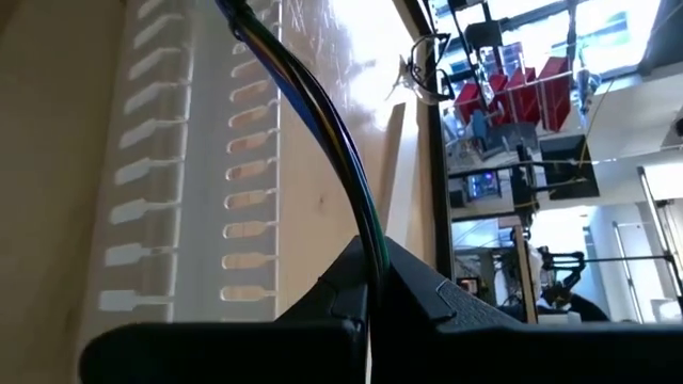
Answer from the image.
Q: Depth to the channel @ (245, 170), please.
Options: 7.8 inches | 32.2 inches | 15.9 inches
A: 7.8 inches
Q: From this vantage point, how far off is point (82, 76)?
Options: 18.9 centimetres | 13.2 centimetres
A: 13.2 centimetres
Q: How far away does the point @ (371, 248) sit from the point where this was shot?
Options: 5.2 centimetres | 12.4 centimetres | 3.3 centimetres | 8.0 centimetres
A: 8.0 centimetres
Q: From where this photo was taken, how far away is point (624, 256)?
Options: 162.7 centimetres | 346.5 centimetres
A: 346.5 centimetres
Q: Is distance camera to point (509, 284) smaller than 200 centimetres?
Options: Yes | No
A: No
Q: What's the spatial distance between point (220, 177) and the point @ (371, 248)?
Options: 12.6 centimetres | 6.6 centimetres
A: 12.6 centimetres
